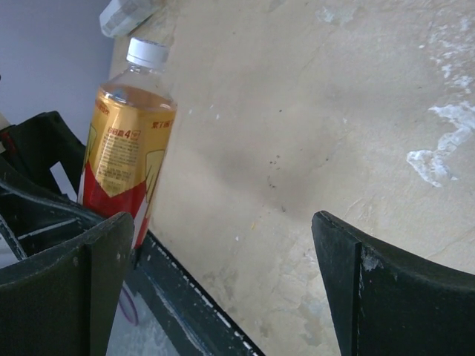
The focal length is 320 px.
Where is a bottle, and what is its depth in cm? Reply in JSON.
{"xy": [135, 104], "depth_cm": 23.9}
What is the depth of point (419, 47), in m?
0.241
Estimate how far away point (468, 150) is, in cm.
21.4
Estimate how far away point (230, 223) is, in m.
0.407
